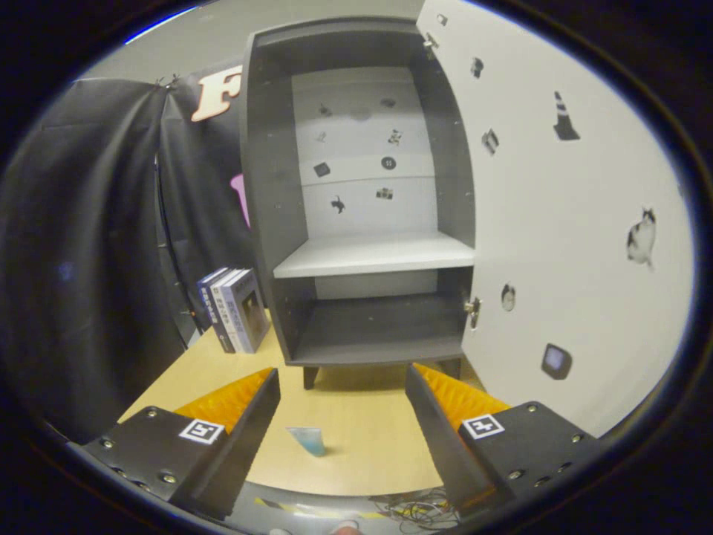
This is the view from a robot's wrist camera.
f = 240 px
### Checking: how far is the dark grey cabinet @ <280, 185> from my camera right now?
~42.1 cm

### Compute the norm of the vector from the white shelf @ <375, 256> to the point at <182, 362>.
~67.9 cm

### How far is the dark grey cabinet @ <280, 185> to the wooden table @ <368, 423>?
~54.1 cm

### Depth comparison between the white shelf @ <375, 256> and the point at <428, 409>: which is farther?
the white shelf @ <375, 256>

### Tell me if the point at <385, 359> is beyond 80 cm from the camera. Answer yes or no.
no

